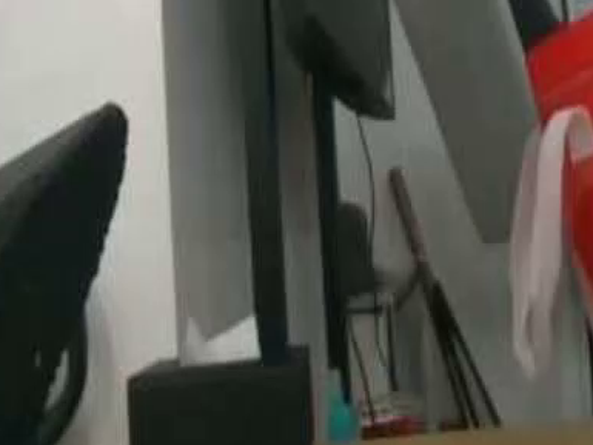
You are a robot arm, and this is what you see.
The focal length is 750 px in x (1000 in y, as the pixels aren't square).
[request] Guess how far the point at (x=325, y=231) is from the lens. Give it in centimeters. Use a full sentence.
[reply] The camera is separated from the point at (x=325, y=231) by 162.0 centimeters.
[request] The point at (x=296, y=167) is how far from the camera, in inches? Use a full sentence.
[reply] The distance between the lens and the point at (x=296, y=167) is 58.6 inches.
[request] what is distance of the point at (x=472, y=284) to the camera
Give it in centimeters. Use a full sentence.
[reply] The depth of the point at (x=472, y=284) is 296.9 centimeters.
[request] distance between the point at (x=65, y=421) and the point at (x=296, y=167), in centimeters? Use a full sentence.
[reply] A straight line from the point at (x=65, y=421) to the point at (x=296, y=167) would be 64.1 centimeters long.
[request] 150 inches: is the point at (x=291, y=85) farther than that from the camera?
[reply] no
